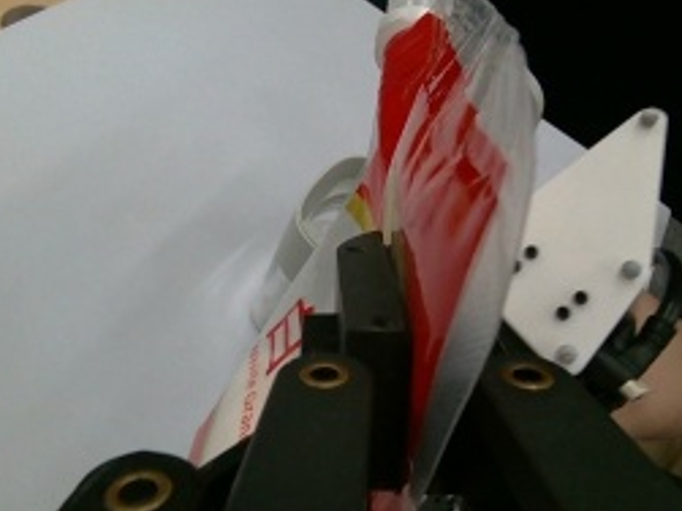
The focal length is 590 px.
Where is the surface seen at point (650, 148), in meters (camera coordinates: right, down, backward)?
(0.099, -0.034, -0.191)

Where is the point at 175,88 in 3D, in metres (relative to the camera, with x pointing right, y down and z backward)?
(-0.124, -0.125, -0.439)

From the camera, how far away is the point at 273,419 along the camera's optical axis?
0.219ft

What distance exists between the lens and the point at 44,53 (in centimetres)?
41.5

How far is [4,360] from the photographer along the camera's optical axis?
0.969 ft

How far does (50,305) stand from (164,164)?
4.96 inches

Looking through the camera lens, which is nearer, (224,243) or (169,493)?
(169,493)

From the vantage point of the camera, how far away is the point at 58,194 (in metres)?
0.36

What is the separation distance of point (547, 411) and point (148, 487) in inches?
1.78

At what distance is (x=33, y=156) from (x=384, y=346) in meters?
0.36

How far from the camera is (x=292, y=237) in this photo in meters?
0.28

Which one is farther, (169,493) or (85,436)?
(85,436)

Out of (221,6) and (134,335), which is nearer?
(134,335)

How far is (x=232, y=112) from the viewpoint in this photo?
44.4cm

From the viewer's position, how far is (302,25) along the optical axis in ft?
1.73

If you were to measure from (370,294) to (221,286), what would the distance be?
0.28m

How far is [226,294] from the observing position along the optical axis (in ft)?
1.18
